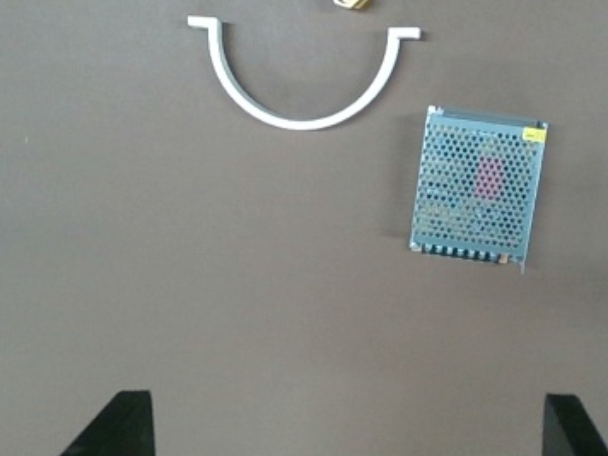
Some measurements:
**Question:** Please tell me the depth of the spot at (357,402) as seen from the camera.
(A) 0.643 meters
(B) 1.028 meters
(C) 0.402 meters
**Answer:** (A) 0.643 meters

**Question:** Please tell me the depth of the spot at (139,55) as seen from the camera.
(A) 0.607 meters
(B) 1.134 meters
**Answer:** (A) 0.607 meters

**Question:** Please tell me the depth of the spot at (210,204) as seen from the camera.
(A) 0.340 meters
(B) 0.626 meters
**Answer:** (B) 0.626 meters

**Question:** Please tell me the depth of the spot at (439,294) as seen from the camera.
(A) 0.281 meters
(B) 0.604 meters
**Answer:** (B) 0.604 meters

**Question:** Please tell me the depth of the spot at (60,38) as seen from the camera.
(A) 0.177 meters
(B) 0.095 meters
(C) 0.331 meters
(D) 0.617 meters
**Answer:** (D) 0.617 meters

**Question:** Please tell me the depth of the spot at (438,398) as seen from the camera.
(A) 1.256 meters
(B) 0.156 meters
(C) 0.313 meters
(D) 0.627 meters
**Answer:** (D) 0.627 meters

